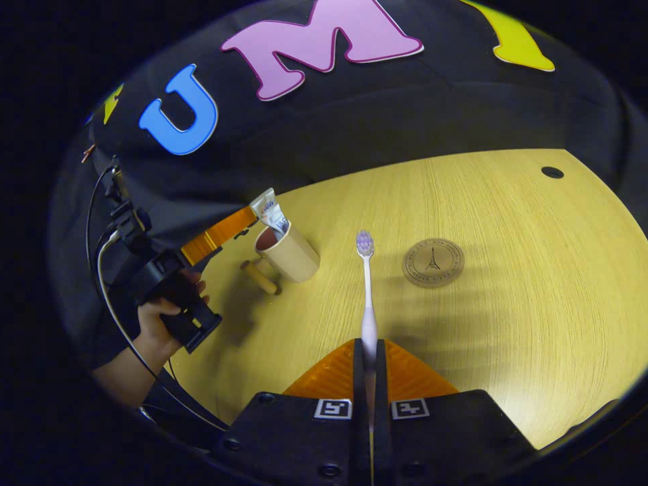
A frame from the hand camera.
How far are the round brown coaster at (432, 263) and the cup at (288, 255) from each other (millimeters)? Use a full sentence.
The round brown coaster at (432, 263) and the cup at (288, 255) sit about 223 mm from each other.
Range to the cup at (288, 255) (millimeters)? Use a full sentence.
The cup at (288, 255) appears at a camera distance of 345 mm.
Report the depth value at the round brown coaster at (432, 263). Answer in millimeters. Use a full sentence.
The round brown coaster at (432, 263) sits 289 mm from the camera.
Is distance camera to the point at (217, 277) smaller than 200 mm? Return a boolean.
false
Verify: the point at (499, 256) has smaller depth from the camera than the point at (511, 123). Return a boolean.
true
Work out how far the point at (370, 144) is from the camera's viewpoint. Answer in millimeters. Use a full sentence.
In this image, the depth of the point at (370, 144) is roughly 474 mm.
